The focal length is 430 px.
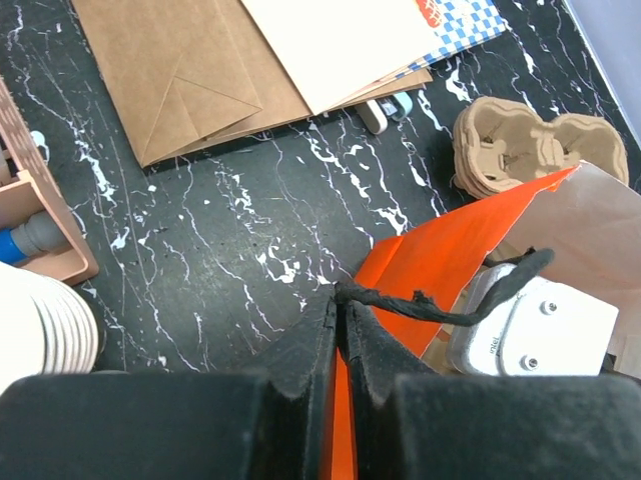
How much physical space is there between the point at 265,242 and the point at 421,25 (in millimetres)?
267

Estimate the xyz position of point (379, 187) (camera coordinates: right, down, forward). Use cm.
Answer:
(6.4, -5.7, 46.5)

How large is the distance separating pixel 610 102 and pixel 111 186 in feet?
2.091

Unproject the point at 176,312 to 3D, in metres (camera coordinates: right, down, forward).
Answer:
(-0.127, 0.065, 0.393)

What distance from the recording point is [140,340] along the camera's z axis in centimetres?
38.1

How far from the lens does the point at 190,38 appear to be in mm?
376

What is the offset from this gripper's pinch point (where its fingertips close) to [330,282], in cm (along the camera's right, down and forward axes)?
(0.3, 2.3, 28.5)

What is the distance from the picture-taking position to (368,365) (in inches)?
3.17

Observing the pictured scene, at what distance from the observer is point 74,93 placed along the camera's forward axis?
398mm

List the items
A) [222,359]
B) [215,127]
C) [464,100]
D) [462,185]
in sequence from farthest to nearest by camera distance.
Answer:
[464,100]
[462,185]
[222,359]
[215,127]

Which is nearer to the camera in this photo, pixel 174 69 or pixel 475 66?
pixel 174 69

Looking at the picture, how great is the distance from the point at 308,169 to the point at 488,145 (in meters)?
0.209

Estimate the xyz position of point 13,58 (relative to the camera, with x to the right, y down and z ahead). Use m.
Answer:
(-0.265, -0.157, 0.389)

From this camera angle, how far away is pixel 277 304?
41.7 centimetres

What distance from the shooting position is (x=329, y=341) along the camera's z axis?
0.095m

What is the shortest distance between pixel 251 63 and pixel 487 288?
1.116ft

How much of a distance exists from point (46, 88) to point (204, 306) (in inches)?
9.29

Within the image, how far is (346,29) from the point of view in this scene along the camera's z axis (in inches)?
16.51

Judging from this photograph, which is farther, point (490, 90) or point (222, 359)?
point (490, 90)

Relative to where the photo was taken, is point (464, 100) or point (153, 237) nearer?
point (153, 237)

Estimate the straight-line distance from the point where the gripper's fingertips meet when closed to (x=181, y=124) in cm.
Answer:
28.0

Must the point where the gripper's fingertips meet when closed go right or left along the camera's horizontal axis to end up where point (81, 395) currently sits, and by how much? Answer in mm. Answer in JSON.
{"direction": "left", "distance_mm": 25}

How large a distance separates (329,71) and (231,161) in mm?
127

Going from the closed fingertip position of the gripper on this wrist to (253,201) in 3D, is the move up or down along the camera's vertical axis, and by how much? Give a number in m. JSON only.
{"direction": "up", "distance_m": 0.056}

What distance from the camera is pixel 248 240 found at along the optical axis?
0.419 meters

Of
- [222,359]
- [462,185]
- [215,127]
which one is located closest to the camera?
[215,127]

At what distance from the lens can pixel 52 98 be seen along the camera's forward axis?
0.392m
